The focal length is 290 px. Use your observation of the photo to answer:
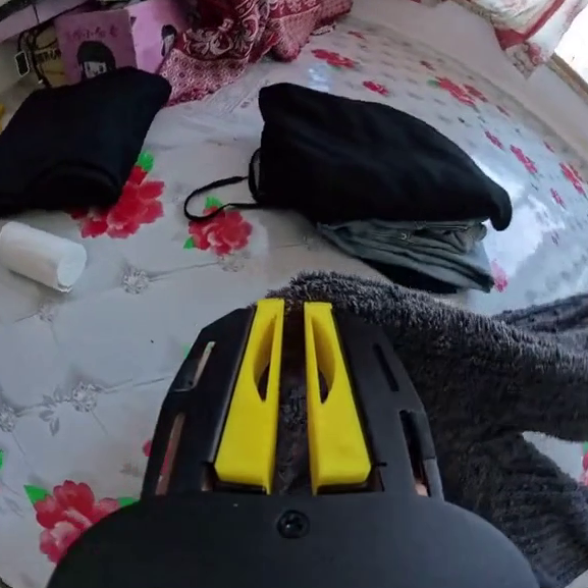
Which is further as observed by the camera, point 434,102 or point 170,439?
point 434,102

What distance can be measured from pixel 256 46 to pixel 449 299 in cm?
62.9

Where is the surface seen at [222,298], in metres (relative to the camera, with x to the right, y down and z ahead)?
(-0.077, 0.004, 0.305)

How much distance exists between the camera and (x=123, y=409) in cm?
23.6

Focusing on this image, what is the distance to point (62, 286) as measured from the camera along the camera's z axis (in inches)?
9.91

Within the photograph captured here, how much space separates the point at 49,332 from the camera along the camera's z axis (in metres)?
0.244

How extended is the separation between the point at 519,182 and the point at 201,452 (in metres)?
0.946

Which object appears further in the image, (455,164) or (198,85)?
(198,85)

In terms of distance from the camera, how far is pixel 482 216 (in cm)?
33.9

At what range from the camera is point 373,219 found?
0.332 m

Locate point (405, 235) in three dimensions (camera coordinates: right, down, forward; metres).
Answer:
(0.148, -0.078, 0.361)

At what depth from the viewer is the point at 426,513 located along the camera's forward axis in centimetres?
4.5

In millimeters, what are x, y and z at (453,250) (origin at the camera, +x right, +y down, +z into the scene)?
(229, -64, 370)

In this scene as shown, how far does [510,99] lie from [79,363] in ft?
5.932

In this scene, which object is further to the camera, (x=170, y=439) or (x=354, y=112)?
(x=354, y=112)

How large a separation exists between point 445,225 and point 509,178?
1.709ft

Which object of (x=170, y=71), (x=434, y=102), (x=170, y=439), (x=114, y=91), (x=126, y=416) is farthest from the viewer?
(x=434, y=102)

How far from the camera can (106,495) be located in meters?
0.197

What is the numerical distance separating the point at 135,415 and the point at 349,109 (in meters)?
0.467

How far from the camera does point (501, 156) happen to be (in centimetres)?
67.4

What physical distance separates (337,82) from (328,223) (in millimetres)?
529

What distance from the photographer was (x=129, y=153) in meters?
0.319

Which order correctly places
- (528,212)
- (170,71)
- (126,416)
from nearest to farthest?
(126,416) < (170,71) < (528,212)
